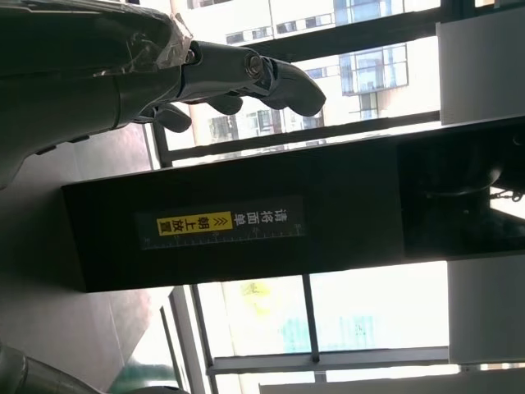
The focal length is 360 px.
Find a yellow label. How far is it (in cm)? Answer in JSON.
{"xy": [230, 226], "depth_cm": 37.9}
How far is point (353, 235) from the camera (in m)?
0.359
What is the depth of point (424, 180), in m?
0.337
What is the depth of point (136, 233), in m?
0.396
